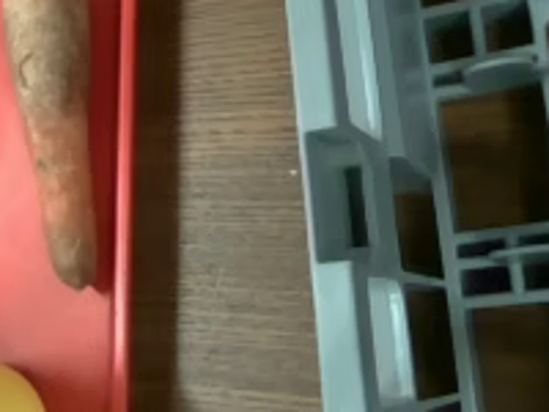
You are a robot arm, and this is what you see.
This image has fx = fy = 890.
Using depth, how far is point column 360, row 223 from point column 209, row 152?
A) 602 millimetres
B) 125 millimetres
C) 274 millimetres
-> B) 125 millimetres
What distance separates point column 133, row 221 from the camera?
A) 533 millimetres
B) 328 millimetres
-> B) 328 millimetres
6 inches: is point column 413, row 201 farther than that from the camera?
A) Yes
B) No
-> A) Yes
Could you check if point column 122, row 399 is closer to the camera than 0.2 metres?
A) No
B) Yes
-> A) No
